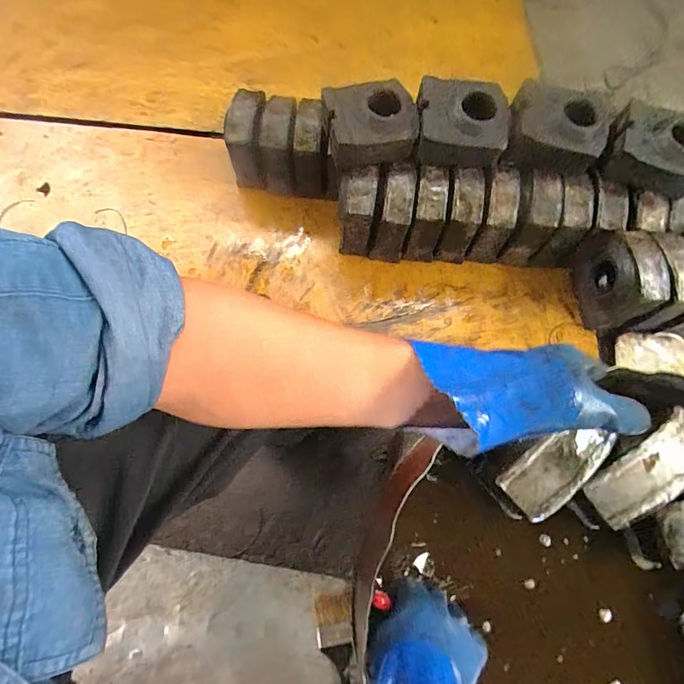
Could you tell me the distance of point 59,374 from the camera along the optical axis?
0.702 ft

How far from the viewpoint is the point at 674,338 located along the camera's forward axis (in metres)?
0.968

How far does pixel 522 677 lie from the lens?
444 millimetres

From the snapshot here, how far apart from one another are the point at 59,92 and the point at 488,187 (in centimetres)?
136.7

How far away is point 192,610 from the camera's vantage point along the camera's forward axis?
72.4 centimetres

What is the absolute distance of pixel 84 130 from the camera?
45.26 inches

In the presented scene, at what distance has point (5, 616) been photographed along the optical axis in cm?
20.0

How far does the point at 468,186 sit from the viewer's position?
883 millimetres

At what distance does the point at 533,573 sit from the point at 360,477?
37.5cm

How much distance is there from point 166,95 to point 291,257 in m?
0.660

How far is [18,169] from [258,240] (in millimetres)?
721

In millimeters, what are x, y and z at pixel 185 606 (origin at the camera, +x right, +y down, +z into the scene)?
(-273, 462, 729)

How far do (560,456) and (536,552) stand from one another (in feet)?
0.431

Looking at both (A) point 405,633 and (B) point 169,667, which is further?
(B) point 169,667

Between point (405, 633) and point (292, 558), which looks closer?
point (405, 633)

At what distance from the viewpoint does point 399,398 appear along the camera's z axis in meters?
0.292

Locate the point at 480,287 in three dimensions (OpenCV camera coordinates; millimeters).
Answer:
(336, -132, 1015)

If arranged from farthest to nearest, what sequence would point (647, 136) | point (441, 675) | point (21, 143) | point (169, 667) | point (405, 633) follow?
point (21, 143)
point (647, 136)
point (169, 667)
point (405, 633)
point (441, 675)

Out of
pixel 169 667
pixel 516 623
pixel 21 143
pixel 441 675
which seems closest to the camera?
pixel 441 675

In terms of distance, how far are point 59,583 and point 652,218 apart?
1111 mm

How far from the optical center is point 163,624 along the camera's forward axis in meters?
0.723

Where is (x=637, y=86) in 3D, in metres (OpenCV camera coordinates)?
(0.902, -0.779, 1.271)
